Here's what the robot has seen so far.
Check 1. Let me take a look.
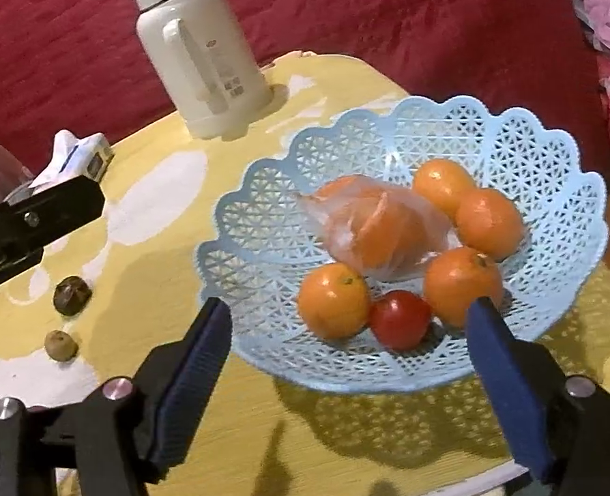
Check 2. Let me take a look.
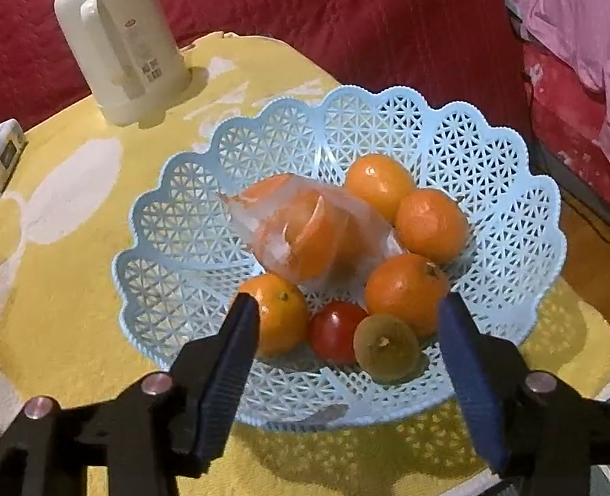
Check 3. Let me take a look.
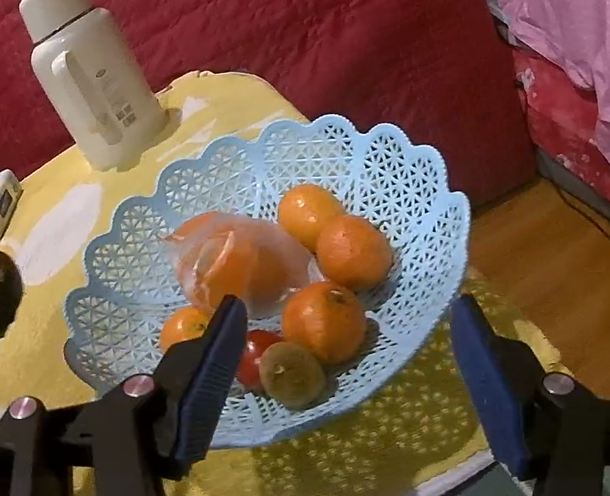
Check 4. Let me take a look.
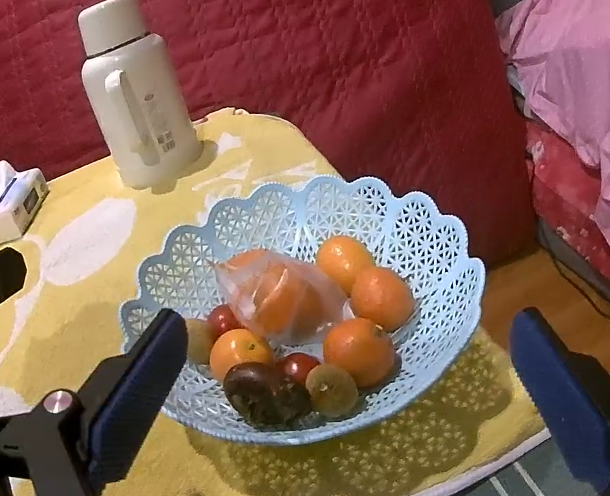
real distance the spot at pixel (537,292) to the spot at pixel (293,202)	1.052m
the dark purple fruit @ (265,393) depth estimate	0.189m
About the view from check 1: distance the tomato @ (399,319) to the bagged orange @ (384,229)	0.043m
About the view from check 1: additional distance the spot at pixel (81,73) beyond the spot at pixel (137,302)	0.593m
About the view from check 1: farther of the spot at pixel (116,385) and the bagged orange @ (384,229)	The bagged orange @ (384,229)
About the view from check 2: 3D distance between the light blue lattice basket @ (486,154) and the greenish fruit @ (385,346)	0.129m
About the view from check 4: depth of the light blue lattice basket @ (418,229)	0.283m
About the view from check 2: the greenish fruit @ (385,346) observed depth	0.158m
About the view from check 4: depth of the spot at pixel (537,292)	1.101m
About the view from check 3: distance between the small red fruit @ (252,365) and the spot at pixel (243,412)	0.023m
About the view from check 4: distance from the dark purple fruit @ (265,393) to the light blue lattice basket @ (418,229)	0.157m
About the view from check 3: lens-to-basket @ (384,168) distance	0.240m
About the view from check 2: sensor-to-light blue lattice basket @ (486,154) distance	0.216m
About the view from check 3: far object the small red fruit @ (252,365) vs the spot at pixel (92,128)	The spot at pixel (92,128)
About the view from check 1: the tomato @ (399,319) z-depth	0.190m
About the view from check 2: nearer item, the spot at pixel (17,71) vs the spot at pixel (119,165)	The spot at pixel (119,165)
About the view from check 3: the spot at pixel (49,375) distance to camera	0.263m
